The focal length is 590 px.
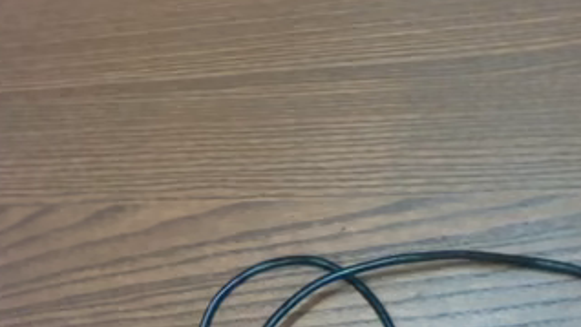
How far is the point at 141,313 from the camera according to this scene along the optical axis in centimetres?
34.4

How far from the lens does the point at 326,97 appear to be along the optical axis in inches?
14.89

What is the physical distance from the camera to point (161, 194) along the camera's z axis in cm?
37.6

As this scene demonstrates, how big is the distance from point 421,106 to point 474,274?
109 mm

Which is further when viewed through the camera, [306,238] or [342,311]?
[306,238]

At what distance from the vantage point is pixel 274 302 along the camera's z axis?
1.072 ft

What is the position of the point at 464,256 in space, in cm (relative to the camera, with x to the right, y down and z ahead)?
(9.4, 5.0, 30.9)

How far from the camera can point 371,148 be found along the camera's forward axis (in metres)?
0.354

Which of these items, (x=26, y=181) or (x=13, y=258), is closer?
(x=13, y=258)

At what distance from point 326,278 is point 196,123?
0.460ft

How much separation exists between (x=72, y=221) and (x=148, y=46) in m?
0.135

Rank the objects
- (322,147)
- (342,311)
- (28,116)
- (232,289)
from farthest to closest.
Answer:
(28,116)
(322,147)
(232,289)
(342,311)

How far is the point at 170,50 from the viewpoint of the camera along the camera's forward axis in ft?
1.406

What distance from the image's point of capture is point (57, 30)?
46.5 cm

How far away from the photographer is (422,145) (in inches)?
13.65

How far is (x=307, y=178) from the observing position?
356 mm

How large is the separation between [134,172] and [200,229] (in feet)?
0.210

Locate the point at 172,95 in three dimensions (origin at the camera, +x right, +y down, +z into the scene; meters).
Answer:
(-0.078, -0.045, 0.409)

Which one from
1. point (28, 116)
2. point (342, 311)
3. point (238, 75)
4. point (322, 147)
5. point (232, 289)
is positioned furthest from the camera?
point (28, 116)

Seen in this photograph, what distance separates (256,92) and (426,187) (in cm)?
13.1

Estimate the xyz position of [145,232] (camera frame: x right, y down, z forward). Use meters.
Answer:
(-0.086, 0.042, 0.367)

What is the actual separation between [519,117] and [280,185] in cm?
14.8

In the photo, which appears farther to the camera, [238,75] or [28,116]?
[28,116]
